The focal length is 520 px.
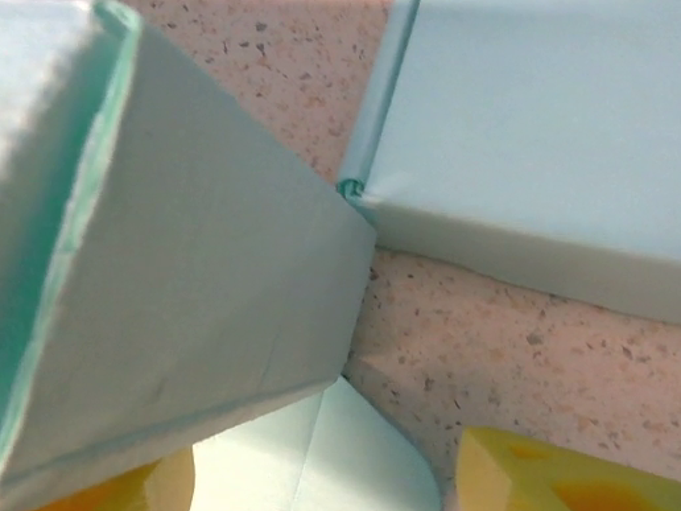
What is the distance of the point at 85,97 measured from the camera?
0.04 meters

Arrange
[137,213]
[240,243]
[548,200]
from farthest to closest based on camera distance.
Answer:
[548,200] > [240,243] > [137,213]

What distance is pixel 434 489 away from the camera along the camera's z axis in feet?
0.46

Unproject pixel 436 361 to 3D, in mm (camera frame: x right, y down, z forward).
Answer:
(27, 30, 148)

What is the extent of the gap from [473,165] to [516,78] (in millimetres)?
24

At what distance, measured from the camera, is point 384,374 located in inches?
5.89

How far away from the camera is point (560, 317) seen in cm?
14.6

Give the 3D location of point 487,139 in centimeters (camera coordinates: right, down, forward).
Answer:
(3.3, -2.6, 11.9)

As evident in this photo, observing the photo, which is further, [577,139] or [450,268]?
[450,268]

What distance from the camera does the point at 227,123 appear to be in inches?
2.43

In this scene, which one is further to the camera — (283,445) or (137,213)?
(283,445)

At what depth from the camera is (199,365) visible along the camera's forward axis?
0.07 meters

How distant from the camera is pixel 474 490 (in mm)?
85

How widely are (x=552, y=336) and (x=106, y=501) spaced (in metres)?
0.12

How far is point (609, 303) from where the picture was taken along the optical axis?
5.45 inches

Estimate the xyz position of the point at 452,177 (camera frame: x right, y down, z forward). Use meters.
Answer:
(0.025, -0.018, 0.118)

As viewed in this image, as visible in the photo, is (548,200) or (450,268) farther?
(450,268)

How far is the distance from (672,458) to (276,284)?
0.375 feet

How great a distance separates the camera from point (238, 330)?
0.08 metres

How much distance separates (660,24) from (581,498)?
105 millimetres

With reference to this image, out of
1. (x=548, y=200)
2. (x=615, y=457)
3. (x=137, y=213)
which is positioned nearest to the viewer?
(x=137, y=213)

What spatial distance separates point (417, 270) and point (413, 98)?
0.05 meters
